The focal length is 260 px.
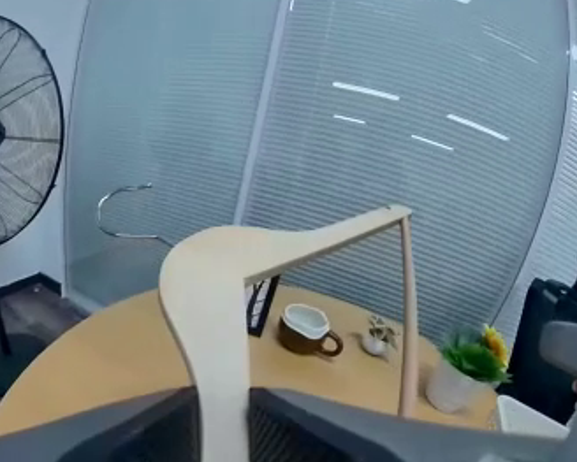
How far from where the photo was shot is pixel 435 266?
935 millimetres

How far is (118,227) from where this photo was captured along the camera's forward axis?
112.9cm

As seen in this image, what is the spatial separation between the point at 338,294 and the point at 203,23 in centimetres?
119.1

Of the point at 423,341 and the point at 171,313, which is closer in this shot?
the point at 171,313

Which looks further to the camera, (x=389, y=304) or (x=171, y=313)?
(x=389, y=304)

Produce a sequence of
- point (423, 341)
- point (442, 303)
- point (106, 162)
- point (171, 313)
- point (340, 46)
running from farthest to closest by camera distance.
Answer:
1. point (106, 162)
2. point (442, 303)
3. point (340, 46)
4. point (423, 341)
5. point (171, 313)

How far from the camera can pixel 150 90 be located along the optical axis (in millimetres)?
980

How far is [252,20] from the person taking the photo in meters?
0.871

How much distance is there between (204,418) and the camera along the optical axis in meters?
0.096

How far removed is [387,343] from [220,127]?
35.06 inches

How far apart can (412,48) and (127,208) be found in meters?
1.313

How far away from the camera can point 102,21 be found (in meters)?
0.944

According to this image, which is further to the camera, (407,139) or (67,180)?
(67,180)

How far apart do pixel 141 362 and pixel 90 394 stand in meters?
0.096

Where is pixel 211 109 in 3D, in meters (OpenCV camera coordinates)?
(-0.274, -0.475, 0.957)

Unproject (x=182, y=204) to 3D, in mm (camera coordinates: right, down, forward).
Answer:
(-438, -118, 1048)

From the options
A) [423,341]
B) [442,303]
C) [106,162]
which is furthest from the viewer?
[106,162]

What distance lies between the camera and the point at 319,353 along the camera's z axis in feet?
1.688

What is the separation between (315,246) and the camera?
193 millimetres

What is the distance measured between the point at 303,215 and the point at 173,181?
55.2cm

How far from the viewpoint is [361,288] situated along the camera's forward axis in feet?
3.266

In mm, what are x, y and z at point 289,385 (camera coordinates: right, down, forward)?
(11, 255, 404)

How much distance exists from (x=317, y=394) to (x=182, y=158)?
0.963 meters
